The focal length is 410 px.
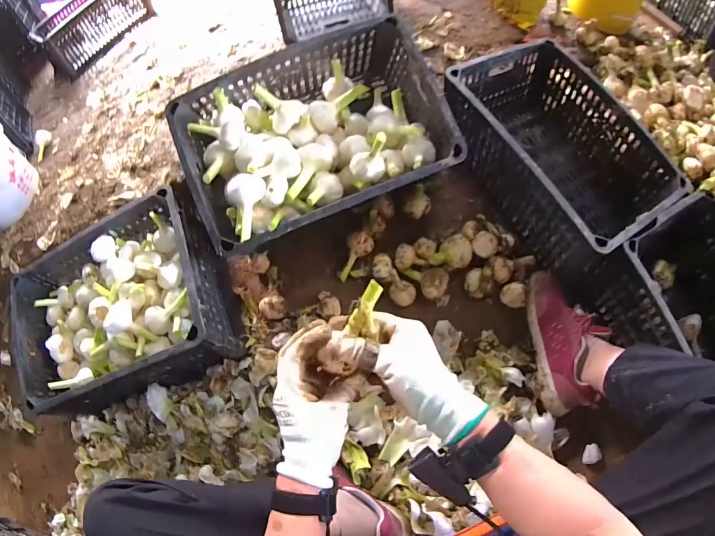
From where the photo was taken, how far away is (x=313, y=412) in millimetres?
357

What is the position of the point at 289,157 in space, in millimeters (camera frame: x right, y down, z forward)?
(-113, -185, 659)

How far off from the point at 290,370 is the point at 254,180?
360 millimetres

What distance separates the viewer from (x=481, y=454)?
0.320m

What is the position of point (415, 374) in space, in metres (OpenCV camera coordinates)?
(0.051, 0.093, 0.347)

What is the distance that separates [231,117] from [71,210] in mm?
560

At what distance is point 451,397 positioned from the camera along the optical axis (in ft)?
1.114

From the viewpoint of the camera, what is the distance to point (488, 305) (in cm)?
75.7

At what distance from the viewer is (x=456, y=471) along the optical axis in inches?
13.62

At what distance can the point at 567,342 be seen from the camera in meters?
0.614

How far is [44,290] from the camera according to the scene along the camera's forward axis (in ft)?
2.245

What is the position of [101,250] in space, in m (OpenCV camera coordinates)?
(-0.477, -0.035, 0.652)

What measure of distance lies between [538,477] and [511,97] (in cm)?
82.5

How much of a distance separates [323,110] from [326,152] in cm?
9.4

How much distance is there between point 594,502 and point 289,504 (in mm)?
278

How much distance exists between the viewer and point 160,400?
68.5cm

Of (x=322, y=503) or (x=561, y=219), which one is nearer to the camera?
(x=322, y=503)

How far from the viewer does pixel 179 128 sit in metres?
0.621

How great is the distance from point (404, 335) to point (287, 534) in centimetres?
22.2
